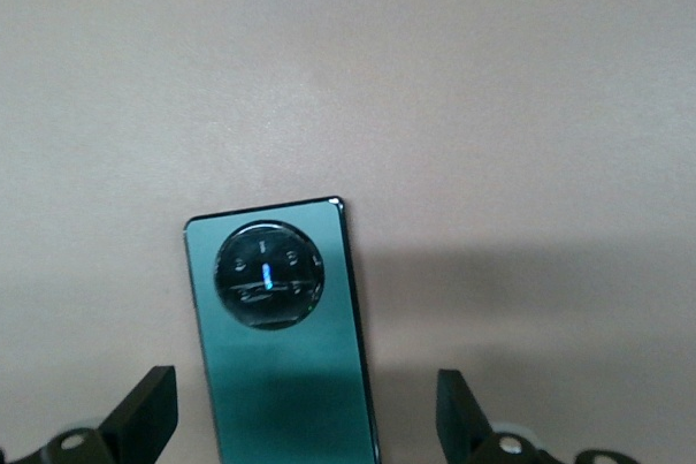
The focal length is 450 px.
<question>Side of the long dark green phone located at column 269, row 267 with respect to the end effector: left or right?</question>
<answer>Left for the long dark green phone located at column 269, row 267.</answer>
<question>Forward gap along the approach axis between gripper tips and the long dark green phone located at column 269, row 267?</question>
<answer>Estimated 2.6 cm.</answer>
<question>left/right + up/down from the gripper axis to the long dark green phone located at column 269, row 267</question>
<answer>The in-plane displacement from the gripper axis to the long dark green phone located at column 269, row 267 amounts to 1.8 cm to the left and 3.6 cm up.</answer>
